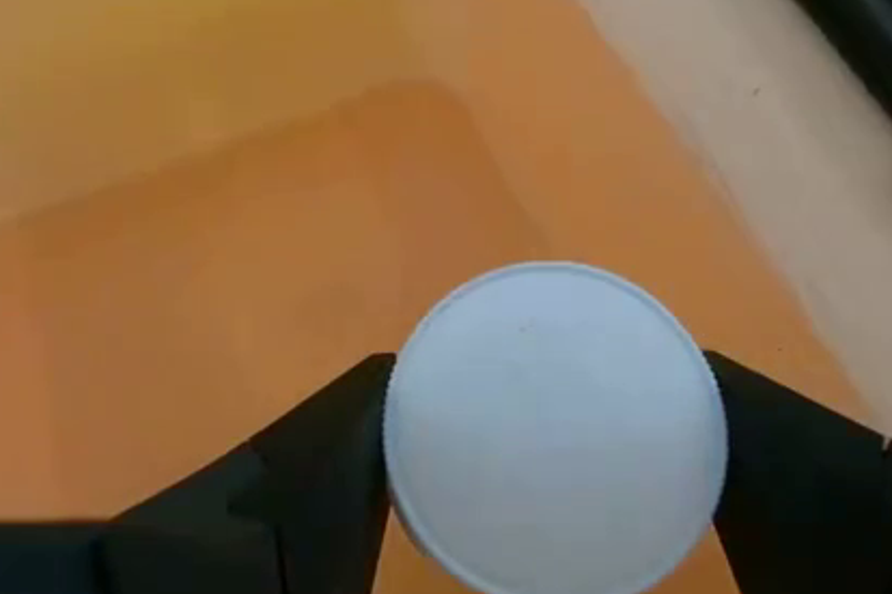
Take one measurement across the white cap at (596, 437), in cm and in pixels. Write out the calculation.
True size ≈ 4.4 cm
Endpoints: (384, 437), (725, 437)
Apparent size = 725 − 384 = 341 px
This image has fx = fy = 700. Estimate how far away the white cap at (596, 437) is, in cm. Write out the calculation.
Distance = focal length × true size / apparent size = 700 × 4.4 / 341 = 9.0 cm
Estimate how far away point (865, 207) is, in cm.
20.3
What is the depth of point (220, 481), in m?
0.07
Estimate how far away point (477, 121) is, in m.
0.21
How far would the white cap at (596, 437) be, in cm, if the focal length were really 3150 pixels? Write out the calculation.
Distance = focal length × true size / apparent size = 3150 × 4.4 / 341 = 40.6 cm
